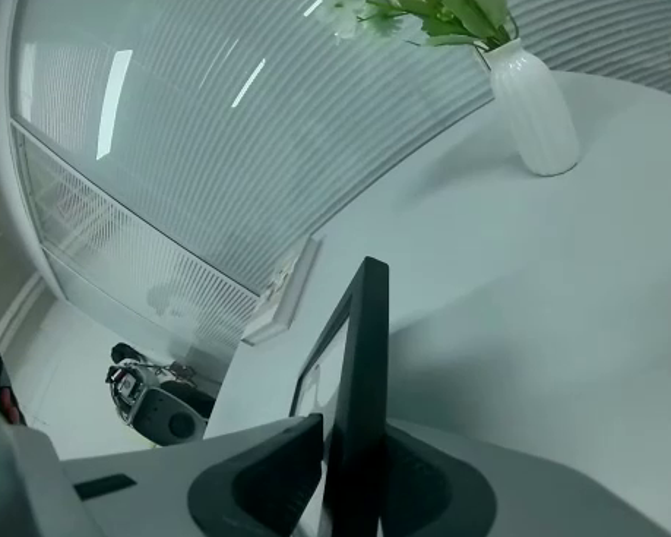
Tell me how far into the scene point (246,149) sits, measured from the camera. Approximately 55.9 cm.
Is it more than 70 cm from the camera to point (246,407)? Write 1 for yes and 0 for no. 0
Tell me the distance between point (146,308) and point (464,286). approx 171.1 cm
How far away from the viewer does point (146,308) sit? It's 119.7 cm away.
